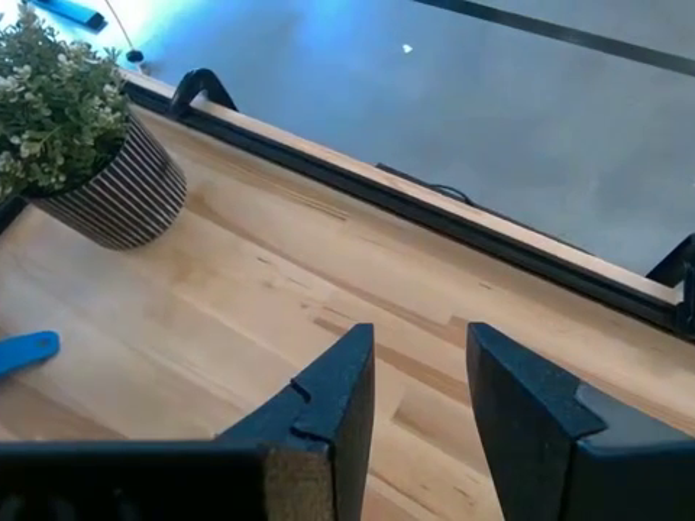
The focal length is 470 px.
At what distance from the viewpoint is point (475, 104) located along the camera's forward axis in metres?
1.635

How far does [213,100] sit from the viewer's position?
622 millimetres

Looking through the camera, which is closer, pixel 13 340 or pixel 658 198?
pixel 13 340

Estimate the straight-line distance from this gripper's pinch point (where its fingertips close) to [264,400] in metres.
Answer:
0.369

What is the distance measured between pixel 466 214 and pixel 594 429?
431 mm

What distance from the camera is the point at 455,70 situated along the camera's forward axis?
1.722 m

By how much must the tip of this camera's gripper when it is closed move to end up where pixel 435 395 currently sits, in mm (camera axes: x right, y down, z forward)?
(61, 103, 310)

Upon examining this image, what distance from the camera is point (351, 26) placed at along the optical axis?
1921 mm

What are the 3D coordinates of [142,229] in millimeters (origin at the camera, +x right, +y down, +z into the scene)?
(-222, -34, 525)

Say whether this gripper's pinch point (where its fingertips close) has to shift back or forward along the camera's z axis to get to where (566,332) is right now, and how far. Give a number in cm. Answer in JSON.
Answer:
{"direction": "forward", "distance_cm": 31.0}

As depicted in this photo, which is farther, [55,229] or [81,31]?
[81,31]

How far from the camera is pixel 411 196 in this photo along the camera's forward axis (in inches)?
19.48

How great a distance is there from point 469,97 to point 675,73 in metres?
0.718

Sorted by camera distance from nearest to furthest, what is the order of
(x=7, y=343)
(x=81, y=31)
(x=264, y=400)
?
1. (x=264, y=400)
2. (x=7, y=343)
3. (x=81, y=31)

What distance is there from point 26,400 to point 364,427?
53.6 cm

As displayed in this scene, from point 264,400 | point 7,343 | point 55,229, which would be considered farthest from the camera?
point 55,229

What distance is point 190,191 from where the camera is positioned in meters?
0.566

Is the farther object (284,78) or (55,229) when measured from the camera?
(284,78)

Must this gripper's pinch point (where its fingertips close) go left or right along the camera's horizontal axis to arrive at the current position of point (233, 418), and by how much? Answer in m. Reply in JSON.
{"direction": "left", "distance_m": 0.124}

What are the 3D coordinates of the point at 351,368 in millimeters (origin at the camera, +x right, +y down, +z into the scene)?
(1, 18, 79)

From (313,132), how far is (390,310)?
135.5 centimetres

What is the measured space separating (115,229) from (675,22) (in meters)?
2.042

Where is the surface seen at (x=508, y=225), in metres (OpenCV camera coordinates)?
(0.164, -0.036, 0.465)

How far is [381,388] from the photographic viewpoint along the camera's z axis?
0.430 m

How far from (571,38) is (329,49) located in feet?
3.050

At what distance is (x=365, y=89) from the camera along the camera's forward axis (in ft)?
5.778

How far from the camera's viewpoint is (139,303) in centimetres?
51.5
